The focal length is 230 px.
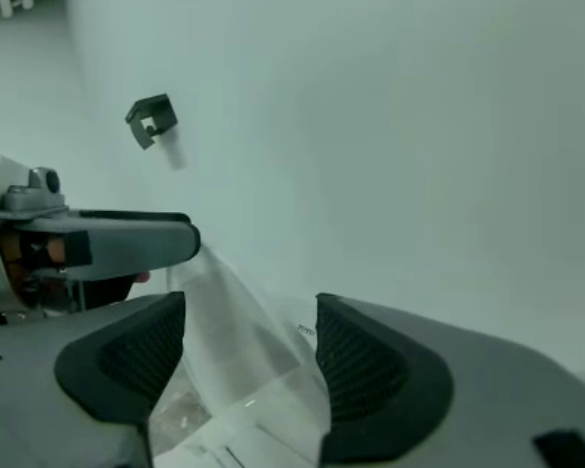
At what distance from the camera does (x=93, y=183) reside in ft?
3.820

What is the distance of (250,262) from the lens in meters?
0.751

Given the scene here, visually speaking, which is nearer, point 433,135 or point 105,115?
point 433,135

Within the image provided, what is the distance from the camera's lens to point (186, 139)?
592 millimetres

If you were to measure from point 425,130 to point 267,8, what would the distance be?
0.321 meters

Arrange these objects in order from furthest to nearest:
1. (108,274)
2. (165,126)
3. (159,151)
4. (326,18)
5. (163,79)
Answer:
(159,151) > (165,126) > (163,79) > (326,18) > (108,274)

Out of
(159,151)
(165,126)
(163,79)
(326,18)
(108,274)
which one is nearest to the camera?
(108,274)

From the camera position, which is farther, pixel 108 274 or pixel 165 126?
pixel 165 126

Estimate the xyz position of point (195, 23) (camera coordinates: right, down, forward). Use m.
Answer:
(-0.201, -0.464, 0.328)

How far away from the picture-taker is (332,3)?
0.712 ft

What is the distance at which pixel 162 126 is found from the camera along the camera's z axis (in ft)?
1.873

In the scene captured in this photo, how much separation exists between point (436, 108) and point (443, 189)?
115 mm

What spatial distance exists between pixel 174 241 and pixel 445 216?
36.7cm

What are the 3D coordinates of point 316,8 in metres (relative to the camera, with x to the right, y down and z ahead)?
(0.053, -0.320, 0.230)

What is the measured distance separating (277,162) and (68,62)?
191.8 cm

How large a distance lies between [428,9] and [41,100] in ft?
6.699

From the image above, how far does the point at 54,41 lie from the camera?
2.190 ft

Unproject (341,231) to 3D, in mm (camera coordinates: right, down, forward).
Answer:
(98, -5, 461)

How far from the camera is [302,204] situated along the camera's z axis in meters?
0.478

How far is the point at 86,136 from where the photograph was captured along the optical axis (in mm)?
1060

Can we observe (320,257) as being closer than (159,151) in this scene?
Yes

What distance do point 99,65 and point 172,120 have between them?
81.4cm

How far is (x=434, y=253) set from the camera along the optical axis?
37.4cm
